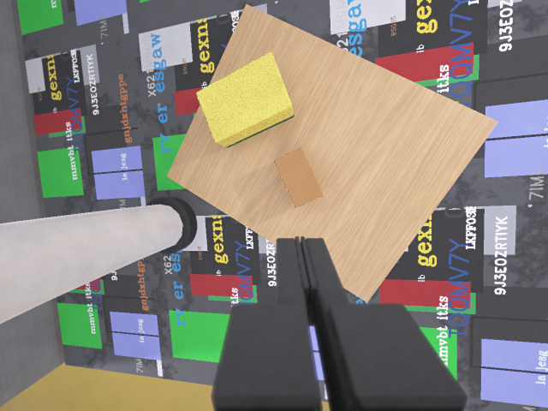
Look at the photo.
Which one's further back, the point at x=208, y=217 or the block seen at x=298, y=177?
point at x=208, y=217
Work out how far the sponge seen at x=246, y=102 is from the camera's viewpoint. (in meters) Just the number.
0.257
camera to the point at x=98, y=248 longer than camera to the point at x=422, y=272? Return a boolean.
false
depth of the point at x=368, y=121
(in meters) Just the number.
0.268
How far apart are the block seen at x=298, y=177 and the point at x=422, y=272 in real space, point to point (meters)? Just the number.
0.207
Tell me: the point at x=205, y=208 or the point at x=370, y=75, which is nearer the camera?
point at x=370, y=75
